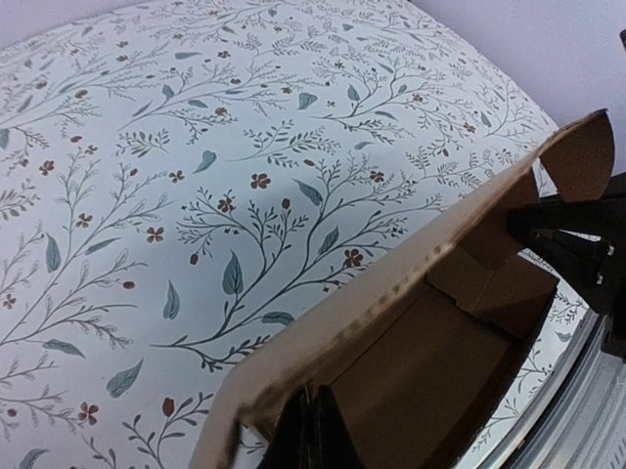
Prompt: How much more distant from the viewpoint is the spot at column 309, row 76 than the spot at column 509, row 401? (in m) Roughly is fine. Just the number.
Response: 0.15

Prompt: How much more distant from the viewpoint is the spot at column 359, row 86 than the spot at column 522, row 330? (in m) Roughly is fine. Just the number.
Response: 0.17

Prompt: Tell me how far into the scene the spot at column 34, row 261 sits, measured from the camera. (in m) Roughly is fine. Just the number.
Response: 0.19

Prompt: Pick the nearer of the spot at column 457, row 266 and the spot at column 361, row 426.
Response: spot at column 361, row 426

